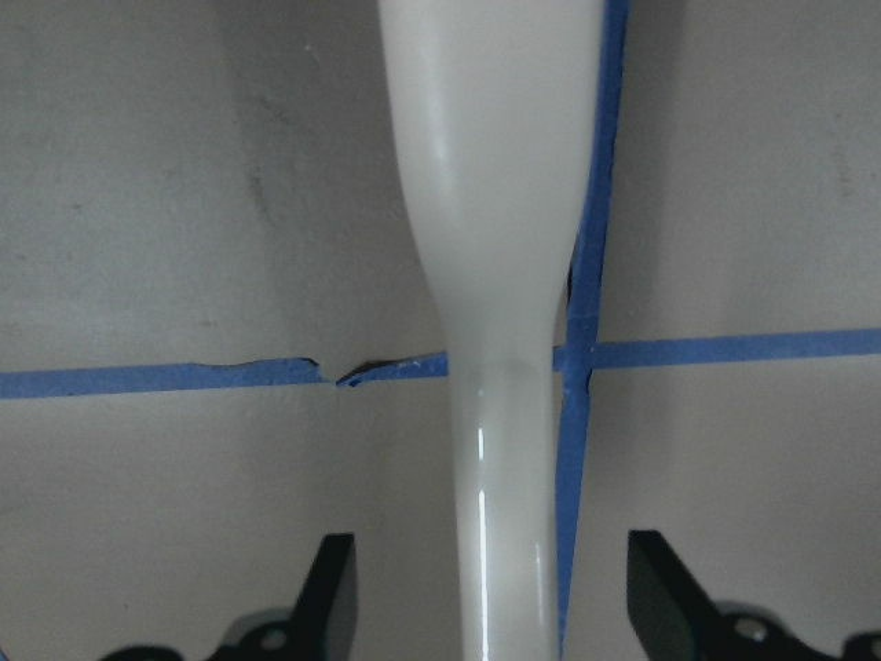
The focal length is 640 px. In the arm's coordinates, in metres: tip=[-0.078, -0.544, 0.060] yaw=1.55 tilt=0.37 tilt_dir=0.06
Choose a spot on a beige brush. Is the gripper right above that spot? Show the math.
Beige brush: pixel (503, 276)
Spot straight below the gripper: (491, 565)
Error right in the image ~ 0.001 m
Error up in the image ~ 0.077 m
Image right, in the arm's axes = (cos(yaw), sin(yaw)) = (cos(1.55), sin(1.55)) = (0.021, 1.000)
Image up, in the arm's axes = (-sin(yaw), cos(yaw)) = (-1.000, 0.021)
Move = error right * image right + error up * image up = 0.001 * (0.021, 1.000) + 0.077 * (-1.000, 0.021) = (-0.077, 0.003) m
Goal = tip + move = (-0.078, -0.544) + (-0.077, 0.003) = (-0.155, -0.541) m
Length of the move = sqrt((-0.077)**2 + 0.003**2) = 0.077 m
Lined up (within 0.02 m)? 0.077 >= 0.02, so no
